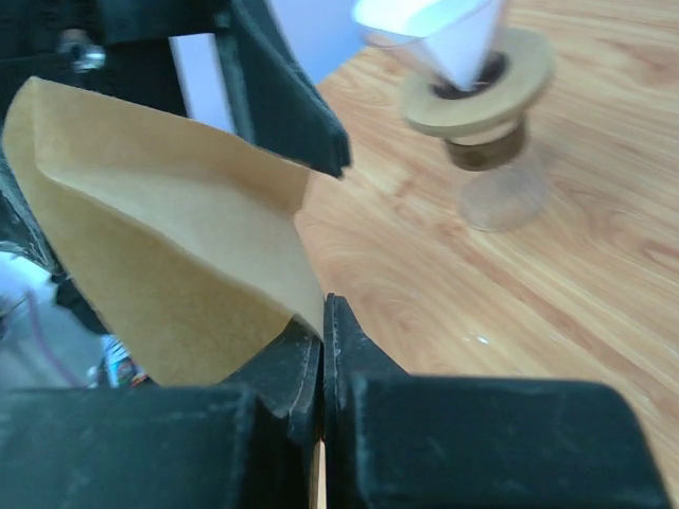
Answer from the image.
Check the photo: how much farther is pixel x=602, y=298 than pixel x=230, y=418?

33.1 centimeters

Please compute the straight-line distance between pixel x=230, y=418 and pixel x=359, y=77.

73.7 centimeters

Find the distance between pixel x=671, y=316 and the camera.

33.6 centimeters

Is pixel x=205, y=155 nearer to the camera than pixel x=336, y=86, or the other way round?

pixel x=205, y=155

Along the viewing direction, how far away is pixel x=359, y=77?

71.0 centimeters

Quick one: depth of pixel x=266, y=112?

17.3 centimeters

